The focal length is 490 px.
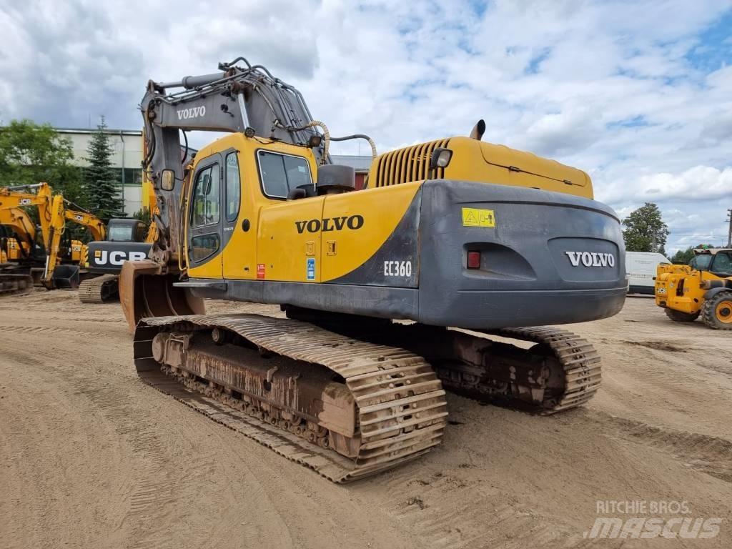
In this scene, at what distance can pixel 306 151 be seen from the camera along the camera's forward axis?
5.15 metres

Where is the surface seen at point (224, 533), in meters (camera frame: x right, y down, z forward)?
(-0.77, 1.41, 2.68)

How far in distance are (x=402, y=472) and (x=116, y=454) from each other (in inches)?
85.1

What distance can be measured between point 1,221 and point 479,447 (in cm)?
1988

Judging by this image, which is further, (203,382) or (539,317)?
(203,382)

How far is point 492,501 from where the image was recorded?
3.03 m

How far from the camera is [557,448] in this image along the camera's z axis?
3.85m

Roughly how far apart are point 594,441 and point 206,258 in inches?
158

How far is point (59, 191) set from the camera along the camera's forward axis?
1275 inches

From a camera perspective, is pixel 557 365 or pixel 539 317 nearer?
pixel 539 317

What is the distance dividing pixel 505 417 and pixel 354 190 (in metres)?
2.48

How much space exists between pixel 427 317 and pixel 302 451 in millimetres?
1507

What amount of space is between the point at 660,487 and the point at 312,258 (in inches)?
112

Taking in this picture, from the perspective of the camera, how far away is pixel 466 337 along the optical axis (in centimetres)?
480

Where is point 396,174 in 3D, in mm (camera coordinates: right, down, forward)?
(224, -742, 3633)

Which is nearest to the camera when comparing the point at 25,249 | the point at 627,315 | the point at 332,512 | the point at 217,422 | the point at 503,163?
the point at 332,512

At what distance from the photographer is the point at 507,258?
304 centimetres

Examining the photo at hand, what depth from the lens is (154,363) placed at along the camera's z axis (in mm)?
6039

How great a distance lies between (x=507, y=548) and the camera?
254 cm

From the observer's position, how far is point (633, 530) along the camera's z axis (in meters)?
2.74

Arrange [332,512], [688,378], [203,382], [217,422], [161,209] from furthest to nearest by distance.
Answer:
[161,209], [688,378], [203,382], [217,422], [332,512]

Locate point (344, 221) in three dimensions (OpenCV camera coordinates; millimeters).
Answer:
(-151, -376, 3521)

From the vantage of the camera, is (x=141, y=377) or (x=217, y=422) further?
(x=141, y=377)
